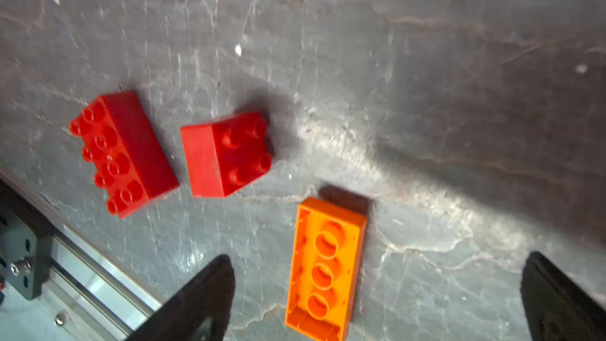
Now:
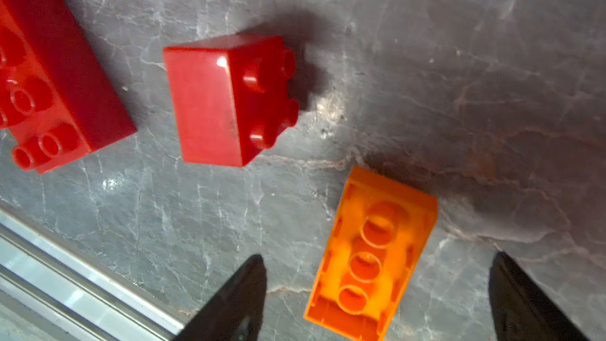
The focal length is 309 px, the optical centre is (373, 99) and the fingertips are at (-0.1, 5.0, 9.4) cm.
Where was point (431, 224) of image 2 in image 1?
[360, 237]
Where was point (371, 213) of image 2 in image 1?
[320, 232]
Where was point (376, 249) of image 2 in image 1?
[326, 260]
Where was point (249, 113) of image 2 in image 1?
[226, 162]
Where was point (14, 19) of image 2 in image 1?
[112, 119]
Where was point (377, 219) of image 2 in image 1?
[325, 236]
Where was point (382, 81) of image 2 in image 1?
[321, 133]
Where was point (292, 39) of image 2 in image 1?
[265, 112]
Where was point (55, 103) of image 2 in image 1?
[130, 168]
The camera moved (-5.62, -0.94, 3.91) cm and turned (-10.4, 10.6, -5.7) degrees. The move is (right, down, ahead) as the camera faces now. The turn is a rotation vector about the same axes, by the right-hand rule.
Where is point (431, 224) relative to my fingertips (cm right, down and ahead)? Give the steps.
Match in image 1: (360, 237)
Lens distortion: small
With the camera's turn undone = (360, 237) rotated by (10.4, -10.6, 5.7) degrees = (294, 172)
Shift in x = 294 - 431 = -137 px
Pixels from centre = 294 - 373 = -79 px
Depth = (focal length · move right - pixels from centre · move ahead) / shift = (309 · (-5.62) - (-79) · 3.91) / (-137) = (-1736.58 - (-308.89)) / (-137) = -1427.69 / (-137) = 10.4 cm
Right of the camera ≈ 1.9 cm
Down from the camera ≈ 4.0 cm
From the fingertips = (right, down, depth) - fingertips = (1.9, 4.0, 10.4) - (-0.1, 5.0, 9.4) = (2.0, -1.0, 1.0) cm
If I closed now, would that point be between the fingertips? maybe
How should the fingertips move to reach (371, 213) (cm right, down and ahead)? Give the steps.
Match in image 1: (320, 232)
Lens distortion: small
With the camera's turn undone = (320, 232) rotated by (10.4, -10.6, 5.7) degrees = (253, 166)
Shift in x = 253 - 371 = -118 px
Pixels from centre = 253 - 373 = -120 px
Depth = (focal length · move right - pixels from centre · move ahead) / shift = (309 · (-5.62) - (-120) · 3.91) / (-118) = (-1736.58 - (-469.2)) / (-118) = -1267.38 / (-118) = 10.7 cm
Right of the camera ≈ -0.1 cm
Down from the camera ≈ 3.7 cm
From the fingertips = (right, down, depth) - fingertips = (-0.1, 3.7, 10.7) - (-0.1, 5.0, 9.4) = (0.0, -1.3, 1.3) cm
If I closed now, would that point be between the fingertips? no
